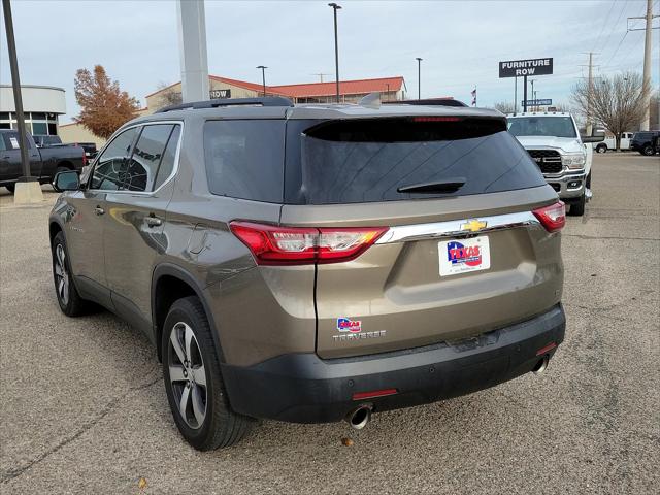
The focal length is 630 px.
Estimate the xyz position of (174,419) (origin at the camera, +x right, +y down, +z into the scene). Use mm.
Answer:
(-858, 949, 3455)

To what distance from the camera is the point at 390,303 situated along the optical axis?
2.61 meters

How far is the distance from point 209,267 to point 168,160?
40.2 inches

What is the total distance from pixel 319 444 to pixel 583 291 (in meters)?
4.10

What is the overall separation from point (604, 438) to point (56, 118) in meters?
69.3

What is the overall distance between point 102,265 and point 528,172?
2.99 metres

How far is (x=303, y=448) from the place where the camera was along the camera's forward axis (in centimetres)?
329

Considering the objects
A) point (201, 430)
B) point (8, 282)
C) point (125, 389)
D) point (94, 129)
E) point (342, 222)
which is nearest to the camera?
point (342, 222)

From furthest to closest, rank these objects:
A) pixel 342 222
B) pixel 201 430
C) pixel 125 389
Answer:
pixel 125 389 → pixel 201 430 → pixel 342 222

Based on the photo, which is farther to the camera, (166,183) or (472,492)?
(166,183)

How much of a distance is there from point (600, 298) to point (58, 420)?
491 cm

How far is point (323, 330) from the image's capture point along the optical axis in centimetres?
252

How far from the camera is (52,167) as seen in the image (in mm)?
19391

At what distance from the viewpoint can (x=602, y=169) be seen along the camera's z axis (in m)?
29.4

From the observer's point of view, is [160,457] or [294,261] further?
[160,457]

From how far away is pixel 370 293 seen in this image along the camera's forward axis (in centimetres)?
258

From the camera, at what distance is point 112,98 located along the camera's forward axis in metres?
61.7

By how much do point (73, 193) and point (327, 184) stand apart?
135 inches

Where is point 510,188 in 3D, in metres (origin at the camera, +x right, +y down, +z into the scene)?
(0.88, -0.29, 3.05)

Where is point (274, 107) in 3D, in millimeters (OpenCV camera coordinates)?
(-261, -660, 2953)

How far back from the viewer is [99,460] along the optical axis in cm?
319

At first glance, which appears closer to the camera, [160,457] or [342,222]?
[342,222]

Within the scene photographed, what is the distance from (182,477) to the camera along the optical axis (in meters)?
3.02
